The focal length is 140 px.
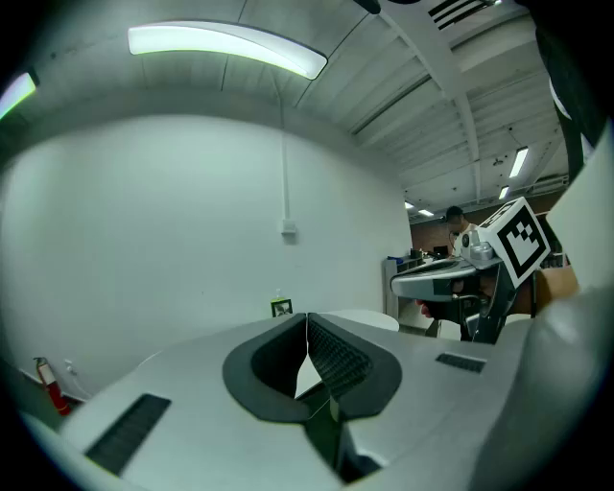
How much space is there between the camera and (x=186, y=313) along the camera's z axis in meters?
0.62

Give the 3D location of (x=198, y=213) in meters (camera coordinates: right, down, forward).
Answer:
(-0.622, -0.175, 0.713)

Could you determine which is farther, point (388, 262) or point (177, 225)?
point (388, 262)

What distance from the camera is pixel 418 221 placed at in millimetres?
4466

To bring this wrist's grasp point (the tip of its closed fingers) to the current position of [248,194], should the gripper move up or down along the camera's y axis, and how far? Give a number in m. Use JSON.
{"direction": "up", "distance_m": 0.375}

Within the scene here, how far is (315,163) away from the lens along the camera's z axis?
3.872 feet

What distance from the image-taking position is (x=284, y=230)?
92.2 cm

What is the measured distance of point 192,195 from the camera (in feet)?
2.30

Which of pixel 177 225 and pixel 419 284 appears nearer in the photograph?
pixel 419 284

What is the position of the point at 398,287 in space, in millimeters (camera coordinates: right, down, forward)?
(111, 53, 154)

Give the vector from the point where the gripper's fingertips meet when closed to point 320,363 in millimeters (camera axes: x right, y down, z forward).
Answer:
(2, 31, -26)

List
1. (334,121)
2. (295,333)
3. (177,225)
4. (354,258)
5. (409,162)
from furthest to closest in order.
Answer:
(409,162), (334,121), (354,258), (177,225), (295,333)

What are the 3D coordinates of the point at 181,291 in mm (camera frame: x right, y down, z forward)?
(-676, 258, 624)

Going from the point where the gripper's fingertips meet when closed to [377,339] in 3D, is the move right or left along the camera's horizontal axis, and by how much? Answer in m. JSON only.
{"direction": "right", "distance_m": 0.030}

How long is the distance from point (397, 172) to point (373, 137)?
1.01m

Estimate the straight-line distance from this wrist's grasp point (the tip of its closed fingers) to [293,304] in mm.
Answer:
899

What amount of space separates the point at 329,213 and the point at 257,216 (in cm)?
58.9

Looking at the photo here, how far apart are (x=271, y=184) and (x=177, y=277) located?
0.83 metres

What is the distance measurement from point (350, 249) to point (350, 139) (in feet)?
4.56

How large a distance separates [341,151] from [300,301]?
1.51 meters

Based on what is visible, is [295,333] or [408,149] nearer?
[295,333]

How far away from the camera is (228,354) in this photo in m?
0.05

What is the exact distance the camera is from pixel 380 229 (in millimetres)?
1539

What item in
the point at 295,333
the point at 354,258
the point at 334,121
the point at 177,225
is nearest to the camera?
the point at 295,333

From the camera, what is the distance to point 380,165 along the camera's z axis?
179.7cm

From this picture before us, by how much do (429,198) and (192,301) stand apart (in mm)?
5298

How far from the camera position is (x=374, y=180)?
5.349ft
